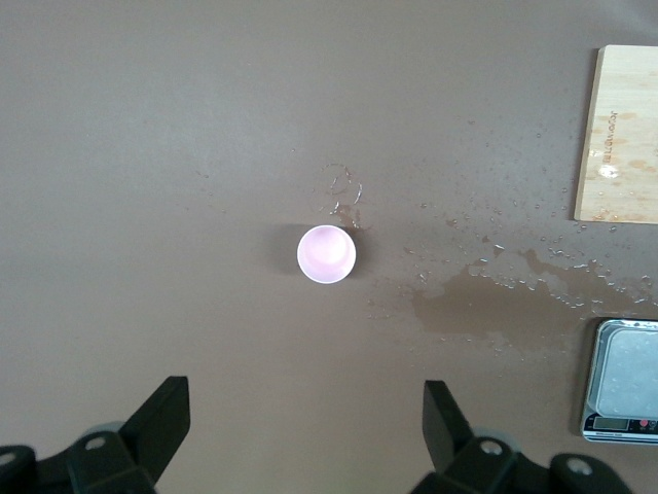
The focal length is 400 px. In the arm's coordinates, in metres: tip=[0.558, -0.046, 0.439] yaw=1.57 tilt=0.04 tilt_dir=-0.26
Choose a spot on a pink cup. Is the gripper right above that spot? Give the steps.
Pink cup: at (325, 251)
Going straight down, the gripper lands at: (328, 257)
Gap right in the image ≈ -0.004 m
Gap up in the image ≈ 0.008 m
Image right, in the arm's axes = (cos(yaw), sin(yaw)) = (cos(1.57), sin(1.57)) = (0.001, 1.000)
Image up, in the arm's axes = (-sin(yaw), cos(yaw)) = (-1.000, 0.001)
Move = gap right × image right + gap up × image up = -0.004 × (0.001, 1.000) + 0.008 × (-1.000, 0.001) = (-0.008, -0.004) m
New position = tip + move = (0.558, -0.046) + (-0.008, -0.004) = (0.550, -0.050) m
Length of the move = √((-0.008)² + (-0.004)²) = 0.009 m
Lined up (within 0.02 m)? 0.009 < 0.02, so yes
